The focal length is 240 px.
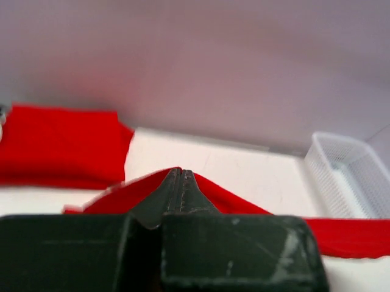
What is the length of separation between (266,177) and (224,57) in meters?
0.40

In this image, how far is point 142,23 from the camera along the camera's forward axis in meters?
0.49

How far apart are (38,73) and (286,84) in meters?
0.62

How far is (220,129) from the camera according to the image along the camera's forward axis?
75.7 cm

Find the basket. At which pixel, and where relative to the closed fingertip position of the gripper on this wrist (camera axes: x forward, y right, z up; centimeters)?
(344, 174), offset (73.7, 58.0, -8.1)

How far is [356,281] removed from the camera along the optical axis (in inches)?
24.23

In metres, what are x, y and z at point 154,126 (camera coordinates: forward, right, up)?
(0.722, -0.106, 0.067)

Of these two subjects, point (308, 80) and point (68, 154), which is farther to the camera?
point (308, 80)

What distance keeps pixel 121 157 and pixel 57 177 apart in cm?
14.4

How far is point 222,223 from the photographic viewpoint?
3.4 cm

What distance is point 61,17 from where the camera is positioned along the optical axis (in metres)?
0.47

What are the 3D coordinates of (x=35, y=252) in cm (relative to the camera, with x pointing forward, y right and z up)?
(3.2, -2.1, -1.4)

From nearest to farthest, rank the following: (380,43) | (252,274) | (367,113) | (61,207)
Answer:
(252,274)
(61,207)
(380,43)
(367,113)

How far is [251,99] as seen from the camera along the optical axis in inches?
26.43

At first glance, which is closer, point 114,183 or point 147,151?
point 114,183

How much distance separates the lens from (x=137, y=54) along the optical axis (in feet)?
1.77

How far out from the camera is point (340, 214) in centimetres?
67.0

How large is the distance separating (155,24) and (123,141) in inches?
11.38
